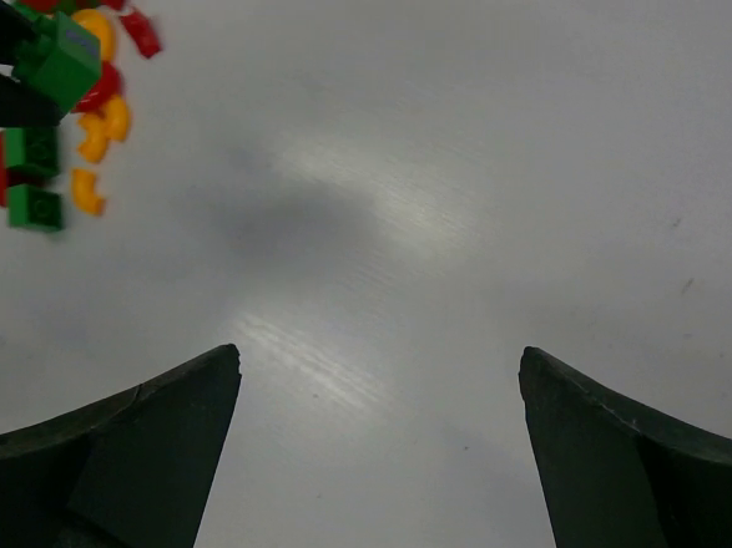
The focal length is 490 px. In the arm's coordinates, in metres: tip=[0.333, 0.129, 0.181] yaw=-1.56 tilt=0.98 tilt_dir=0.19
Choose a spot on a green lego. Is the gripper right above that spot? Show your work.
Green lego: at (34, 208)
Going straight down, the gripper lands at: (459, 347)
Gap right in the picture ≈ -0.329 m
Gap up in the picture ≈ 0.108 m
Picture right, in the arm's axes = (cos(yaw), sin(yaw)) = (cos(-1.56), sin(-1.56)) = (0.011, -1.000)
Picture up, in the arm's axes = (-sin(yaw), cos(yaw)) = (1.000, 0.011)
Move = gap right × picture right + gap up × picture up = -0.329 × (0.011, -1.000) + 0.108 × (1.000, 0.011) = (0.104, 0.330) m
New position = tip + move = (0.333, 0.129) + (0.104, 0.330) = (0.437, 0.459) m
Length of the move = √(0.104² + 0.330²) = 0.346 m
Lined up (within 0.02 m)? 0.346 ≥ 0.02, so no
